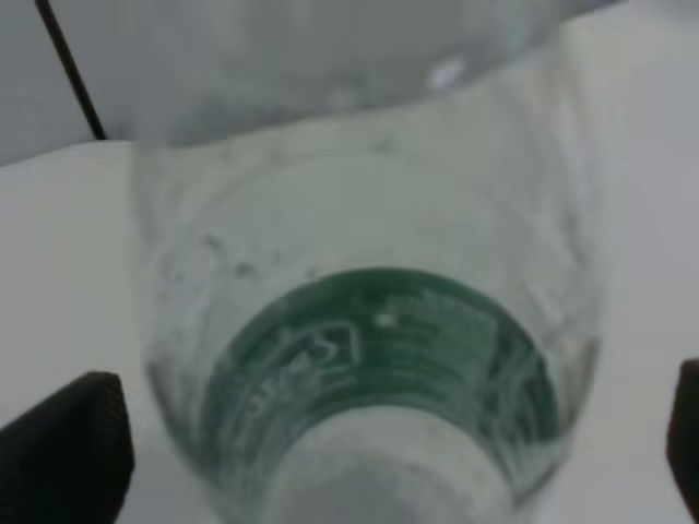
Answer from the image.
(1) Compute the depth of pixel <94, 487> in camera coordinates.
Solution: 112 mm
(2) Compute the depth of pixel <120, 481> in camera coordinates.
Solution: 123 mm
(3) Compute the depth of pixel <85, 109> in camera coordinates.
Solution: 258 mm
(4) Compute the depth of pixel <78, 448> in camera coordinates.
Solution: 106 mm
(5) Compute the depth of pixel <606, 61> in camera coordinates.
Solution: 298 mm
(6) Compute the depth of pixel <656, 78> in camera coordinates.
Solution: 285 mm
